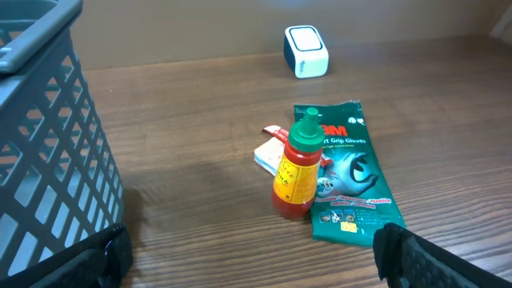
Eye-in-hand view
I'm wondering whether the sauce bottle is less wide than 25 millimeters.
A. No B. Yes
A
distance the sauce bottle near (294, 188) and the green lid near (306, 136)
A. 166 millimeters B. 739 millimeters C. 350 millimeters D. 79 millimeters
D
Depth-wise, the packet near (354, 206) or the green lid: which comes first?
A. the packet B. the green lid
B
